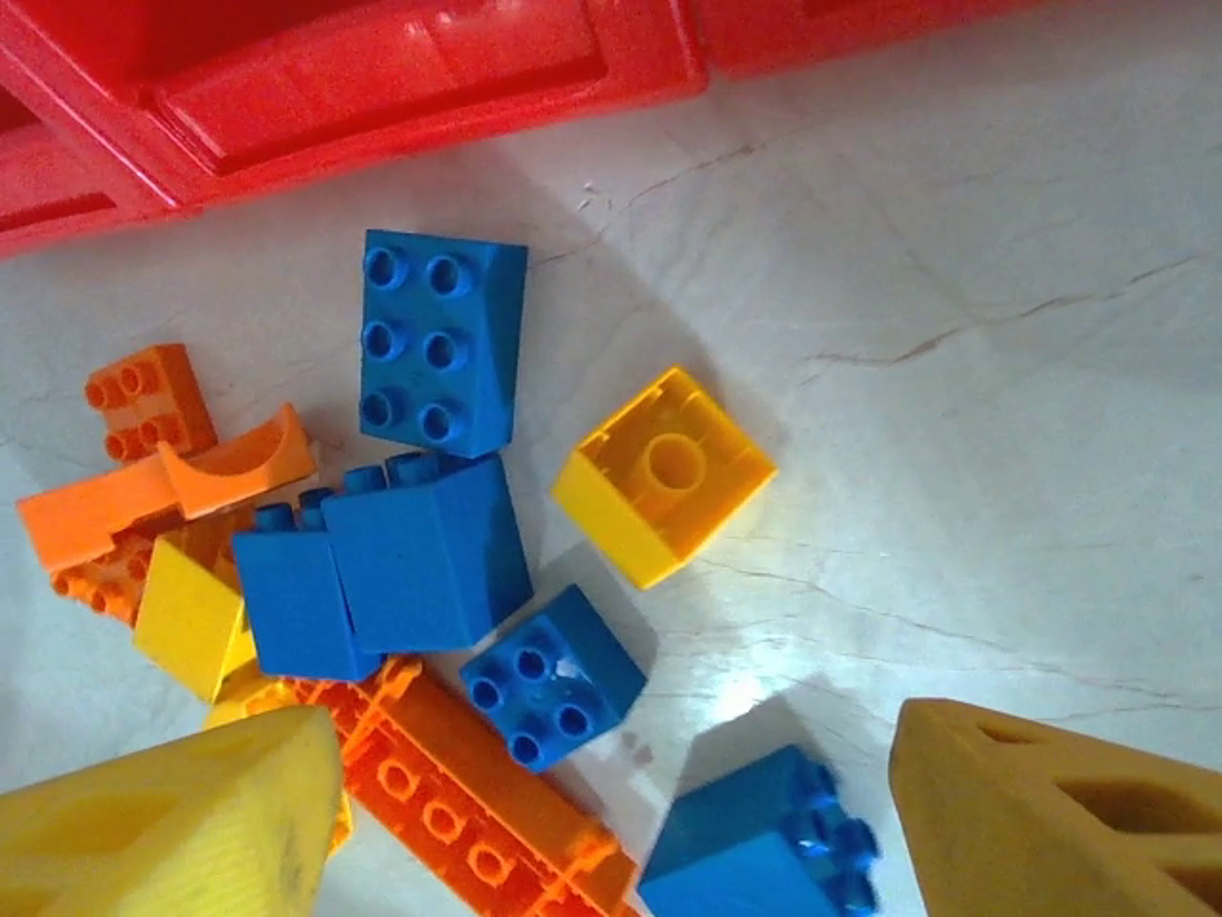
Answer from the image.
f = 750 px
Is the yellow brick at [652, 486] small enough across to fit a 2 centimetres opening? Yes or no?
no
